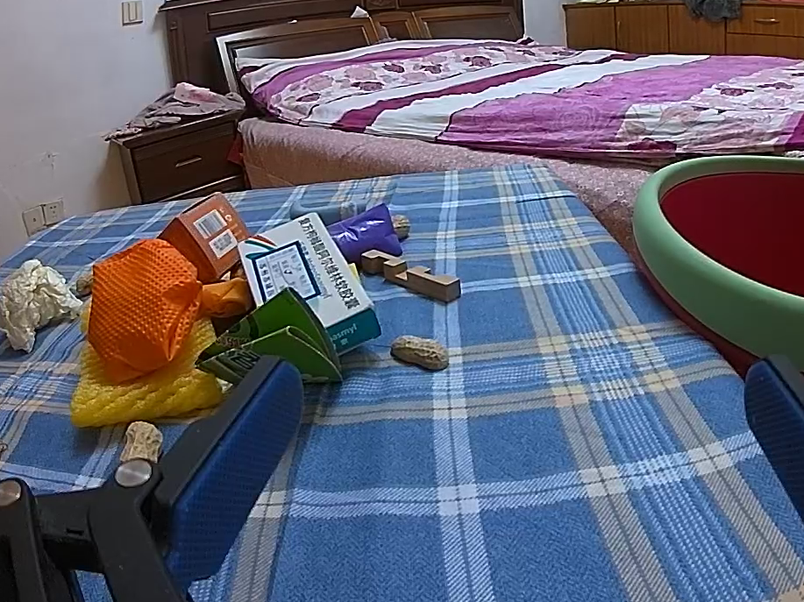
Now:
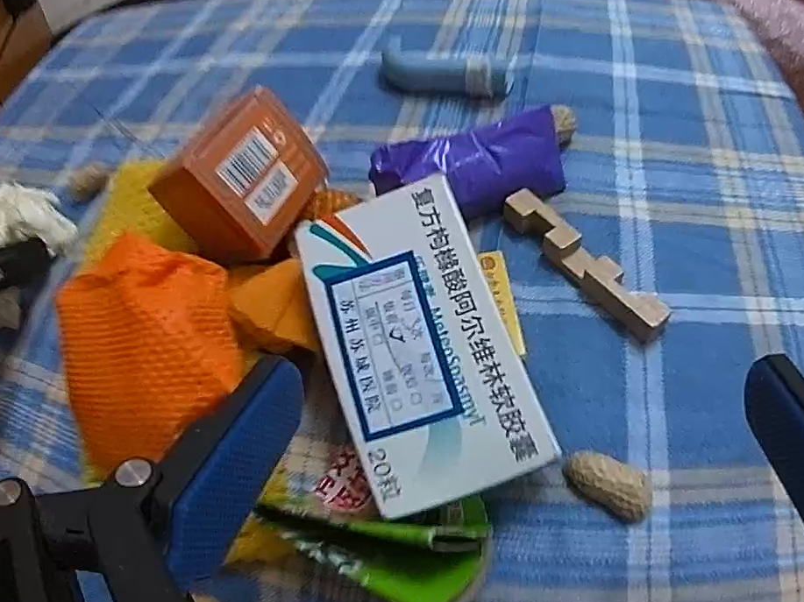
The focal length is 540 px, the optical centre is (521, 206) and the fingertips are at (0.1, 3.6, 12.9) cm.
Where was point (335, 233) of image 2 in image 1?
[257, 241]
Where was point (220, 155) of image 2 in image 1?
[195, 217]
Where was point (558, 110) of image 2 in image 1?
[396, 217]
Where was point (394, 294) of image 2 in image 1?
[287, 257]
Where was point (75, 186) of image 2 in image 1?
[79, 285]
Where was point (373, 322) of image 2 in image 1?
[275, 269]
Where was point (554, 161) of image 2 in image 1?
[393, 237]
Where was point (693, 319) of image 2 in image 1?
[480, 290]
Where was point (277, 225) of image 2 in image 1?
[225, 261]
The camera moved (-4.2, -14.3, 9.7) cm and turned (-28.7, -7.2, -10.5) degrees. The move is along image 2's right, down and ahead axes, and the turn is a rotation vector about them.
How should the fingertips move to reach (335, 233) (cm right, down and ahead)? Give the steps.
In image 1: (257, 241)
Lens distortion: large, but it mostly cancels out here
Without the rotation = (257, 241) rotated by (28.7, 7.2, 10.5) degrees = (336, -87)
Shift in y = -87 - 233 = -320 px
Pixels from centre = -87 - 206 = -293 px
Depth = (focal length * move down - pixels from centre * move ahead) / shift = (540 * (-14.3) - (-293) * 9.7) / (-320) = (-7722 - (-2842.1)) / (-320) = -4879.9 / (-320) = 15.2 cm
Right of the camera ~ -5.5 cm
Down from the camera ~ 0.8 cm
From the fingertips = (right, down, depth) - fingertips = (-5.5, 0.8, 15.2) - (0.1, 3.6, 12.9) = (-5.6, -2.8, 2.3) cm
Would the fingertips close on that exact spot? no
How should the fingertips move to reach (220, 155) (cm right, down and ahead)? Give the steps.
In image 1: (195, 217)
Lens distortion: large, but it mostly cancels out here
Without the rotation = (195, 217) rotated by (28.7, 7.2, 10.5) degrees = (271, -127)
Shift in y = -127 - 155 = -282 px
Pixels from centre = -127 - 206 = -333 px
Depth = (focal length * move down - pixels from centre * move ahead) / shift = (540 * (-14.3) - (-333) * 9.7) / (-282) = (-7722 - (-3230.1)) / (-282) = -4491.9 / (-282) = 15.9 cm
Right of the camera ~ -10.0 cm
Down from the camera ~ -1.7 cm
From the fingertips = (right, down, depth) - fingertips = (-10.0, -1.7, 15.9) - (0.1, 3.6, 12.9) = (-10.1, -5.3, 3.0) cm
Would the fingertips close on that exact spot? no
